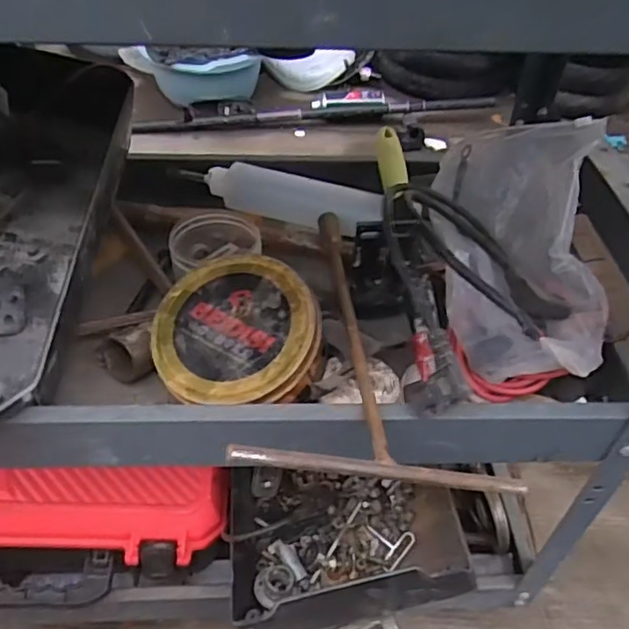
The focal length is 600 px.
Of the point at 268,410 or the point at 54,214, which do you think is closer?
the point at 268,410

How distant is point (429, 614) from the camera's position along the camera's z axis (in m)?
0.73

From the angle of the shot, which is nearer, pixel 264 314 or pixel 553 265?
pixel 264 314

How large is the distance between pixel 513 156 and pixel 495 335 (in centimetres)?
18.1

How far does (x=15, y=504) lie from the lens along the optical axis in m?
0.57

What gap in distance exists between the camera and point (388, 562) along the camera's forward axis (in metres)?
0.59

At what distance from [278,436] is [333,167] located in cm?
28.2

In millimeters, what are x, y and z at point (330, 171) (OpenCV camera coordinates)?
(17, -148, 629)

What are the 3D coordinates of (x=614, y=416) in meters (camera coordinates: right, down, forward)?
(0.207, 0.071, 0.418)

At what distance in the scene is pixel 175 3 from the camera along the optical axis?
0.736 ft

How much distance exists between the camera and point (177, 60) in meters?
1.54

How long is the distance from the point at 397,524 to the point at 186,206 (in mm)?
397

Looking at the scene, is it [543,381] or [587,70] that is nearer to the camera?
[543,381]

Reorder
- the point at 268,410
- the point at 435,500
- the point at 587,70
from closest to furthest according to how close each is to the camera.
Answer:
1. the point at 268,410
2. the point at 435,500
3. the point at 587,70

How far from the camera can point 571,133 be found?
0.51m

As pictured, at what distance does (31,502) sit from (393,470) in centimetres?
39.2

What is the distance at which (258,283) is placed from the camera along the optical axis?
18.16 inches

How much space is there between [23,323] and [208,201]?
0.776 ft

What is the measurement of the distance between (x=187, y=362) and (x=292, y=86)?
4.908ft

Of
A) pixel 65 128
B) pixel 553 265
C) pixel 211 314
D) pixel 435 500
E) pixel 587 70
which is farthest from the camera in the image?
pixel 587 70

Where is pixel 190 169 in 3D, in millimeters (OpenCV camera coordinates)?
(-134, -157, 655)

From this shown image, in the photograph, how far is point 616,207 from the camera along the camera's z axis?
1.630 ft

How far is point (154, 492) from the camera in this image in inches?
23.98
